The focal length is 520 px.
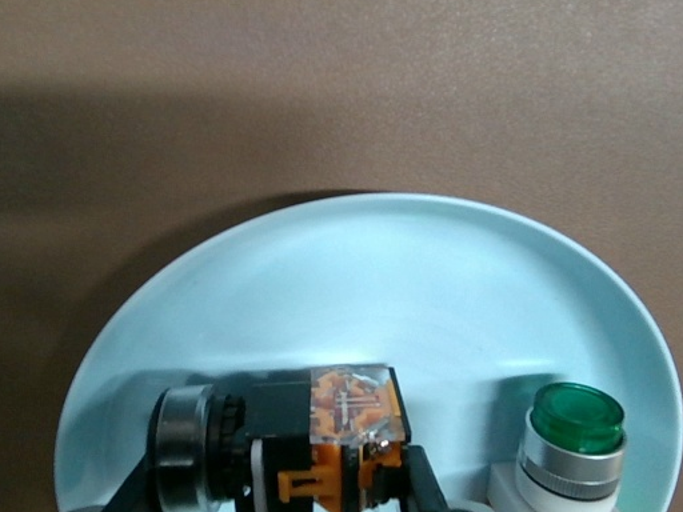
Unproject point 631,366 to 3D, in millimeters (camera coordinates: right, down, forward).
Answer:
(87, 33, 156)

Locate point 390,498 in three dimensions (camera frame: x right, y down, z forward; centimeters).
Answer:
(1.3, 6.3, 13.3)

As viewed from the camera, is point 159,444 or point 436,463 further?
point 436,463

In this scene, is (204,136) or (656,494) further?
(656,494)

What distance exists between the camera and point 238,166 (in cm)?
13.7

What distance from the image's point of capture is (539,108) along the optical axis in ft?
0.46

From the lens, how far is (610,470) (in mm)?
142

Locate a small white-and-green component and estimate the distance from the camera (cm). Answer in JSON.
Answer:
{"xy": [575, 443], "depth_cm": 14.2}

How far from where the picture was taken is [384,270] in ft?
0.48

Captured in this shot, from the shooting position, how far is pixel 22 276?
0.461 feet

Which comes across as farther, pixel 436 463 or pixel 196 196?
pixel 436 463

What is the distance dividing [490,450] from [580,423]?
37 mm

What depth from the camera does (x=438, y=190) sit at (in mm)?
145

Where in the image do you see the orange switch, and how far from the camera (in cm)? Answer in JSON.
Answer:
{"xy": [315, 448], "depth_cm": 12.6}

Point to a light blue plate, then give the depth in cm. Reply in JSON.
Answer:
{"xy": [422, 295], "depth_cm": 15.0}

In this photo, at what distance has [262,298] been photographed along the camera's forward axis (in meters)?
0.14

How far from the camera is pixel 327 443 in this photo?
4.94 inches

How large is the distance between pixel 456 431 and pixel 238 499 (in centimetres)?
7.4

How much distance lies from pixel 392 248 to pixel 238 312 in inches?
1.86

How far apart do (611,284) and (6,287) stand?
0.17 m
